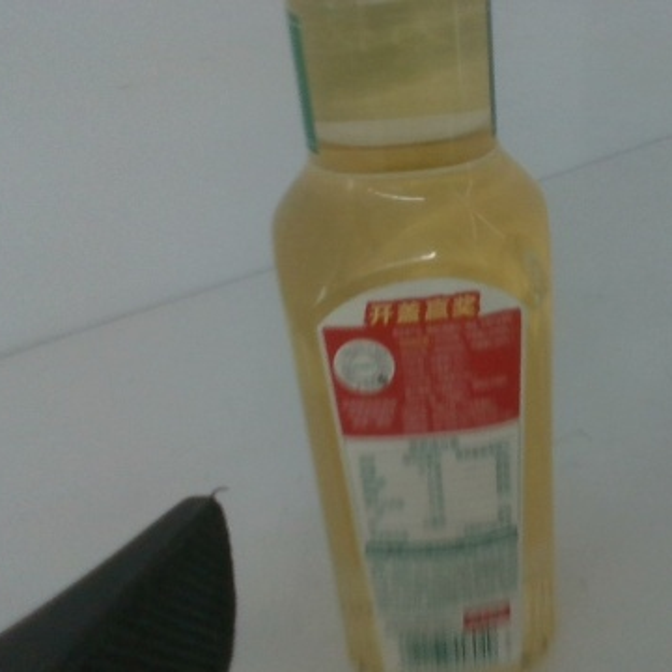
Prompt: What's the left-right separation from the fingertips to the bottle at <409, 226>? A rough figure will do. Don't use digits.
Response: left thirteen millimetres

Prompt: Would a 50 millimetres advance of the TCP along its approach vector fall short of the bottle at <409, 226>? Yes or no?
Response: yes

